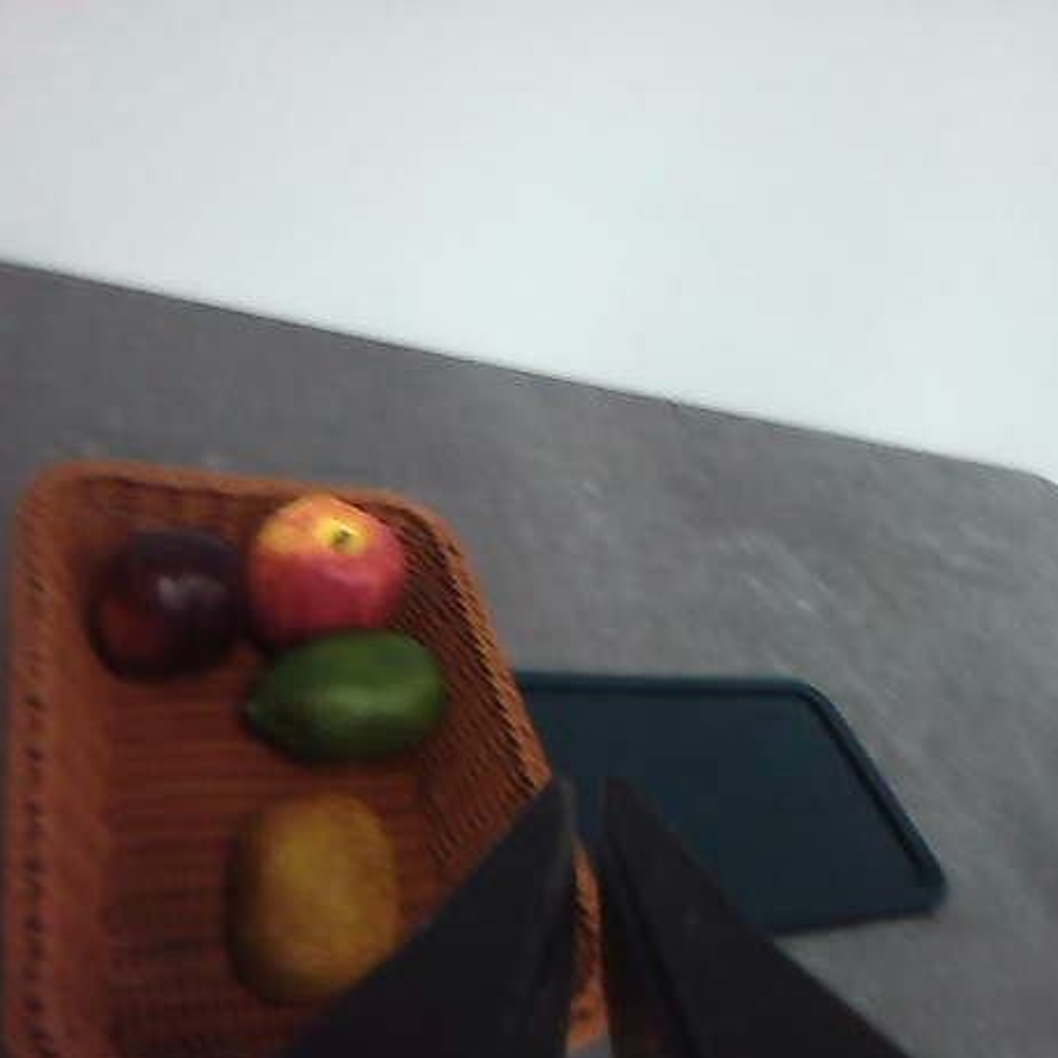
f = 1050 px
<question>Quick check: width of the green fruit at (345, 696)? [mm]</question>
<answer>It measures about 53 mm.</answer>
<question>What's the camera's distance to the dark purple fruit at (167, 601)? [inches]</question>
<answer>Roughly 16.8 in from the viewpoint.</answer>
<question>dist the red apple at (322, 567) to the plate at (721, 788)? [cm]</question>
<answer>24.4 cm or so.</answer>
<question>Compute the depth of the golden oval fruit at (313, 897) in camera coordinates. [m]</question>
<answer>Approximately 0.353 m.</answer>
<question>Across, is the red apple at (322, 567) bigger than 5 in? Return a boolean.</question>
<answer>false</answer>
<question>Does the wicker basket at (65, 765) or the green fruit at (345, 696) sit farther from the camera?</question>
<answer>The green fruit is the farther one.</answer>
